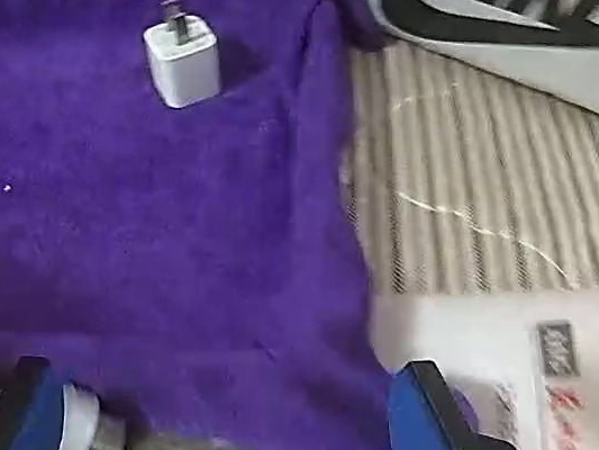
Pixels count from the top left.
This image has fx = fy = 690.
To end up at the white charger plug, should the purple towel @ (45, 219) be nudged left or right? Right
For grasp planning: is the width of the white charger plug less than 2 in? Yes
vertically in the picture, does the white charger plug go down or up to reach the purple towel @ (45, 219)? Down
